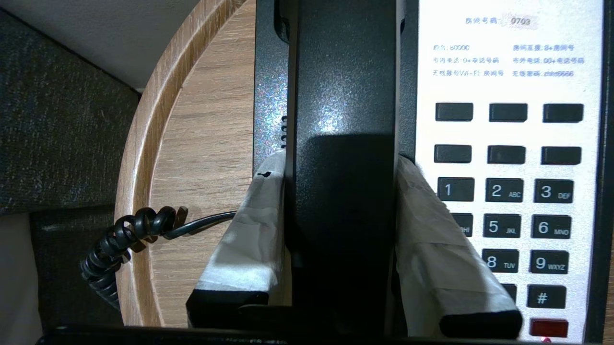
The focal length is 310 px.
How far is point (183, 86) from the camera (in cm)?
19.1
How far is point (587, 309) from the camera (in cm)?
14.6
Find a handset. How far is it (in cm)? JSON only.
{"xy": [343, 143], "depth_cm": 9.1}
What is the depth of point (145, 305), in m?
0.179
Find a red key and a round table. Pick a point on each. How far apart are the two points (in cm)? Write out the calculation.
Red key: at (548, 327), depth ≈ 14.7 cm
Round table: at (144, 158), depth ≈ 18.3 cm
Difference across the image ≈ 22.6 cm
Depth difference = 18.3 - 14.7 = 3.6 cm
Total distance = √(difference across the image² + depth difference²) = √(22.6² + 3.6²) = 22.9 cm
